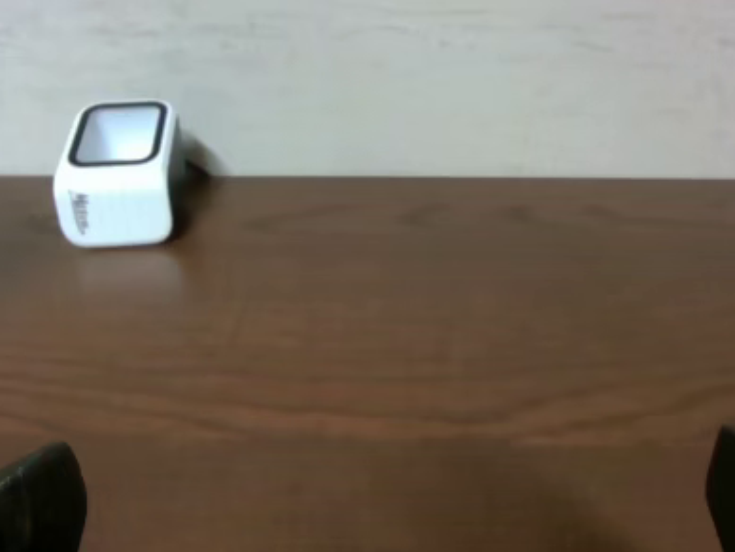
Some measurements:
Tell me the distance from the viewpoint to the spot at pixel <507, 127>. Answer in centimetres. 57.2 centimetres
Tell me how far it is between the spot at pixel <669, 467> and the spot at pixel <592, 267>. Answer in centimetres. 19.0 centimetres
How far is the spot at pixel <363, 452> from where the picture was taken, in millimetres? 312 millimetres
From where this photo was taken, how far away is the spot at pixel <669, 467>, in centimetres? 29.7 centimetres
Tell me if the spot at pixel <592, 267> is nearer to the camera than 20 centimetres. No
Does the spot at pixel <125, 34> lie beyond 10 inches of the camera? Yes
